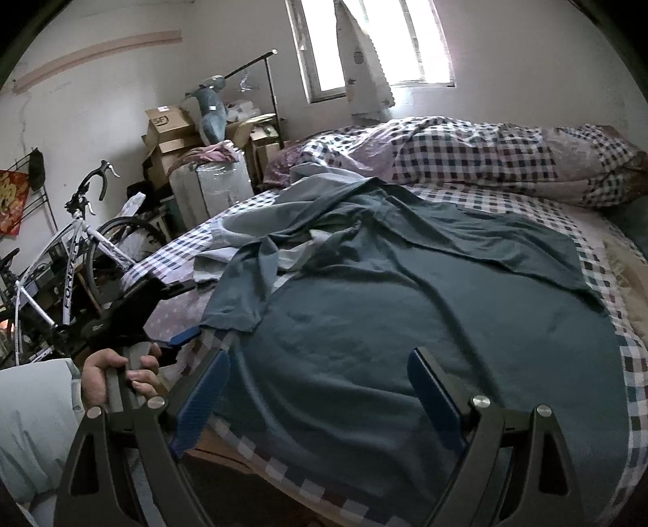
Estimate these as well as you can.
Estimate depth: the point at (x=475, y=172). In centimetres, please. 68 centimetres
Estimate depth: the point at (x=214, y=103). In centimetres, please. 126 centimetres
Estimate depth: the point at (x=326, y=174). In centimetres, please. 56 centimetres
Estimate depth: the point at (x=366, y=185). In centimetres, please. 54 centimetres
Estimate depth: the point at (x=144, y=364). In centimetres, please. 22 centimetres
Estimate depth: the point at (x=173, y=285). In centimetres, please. 29 centimetres
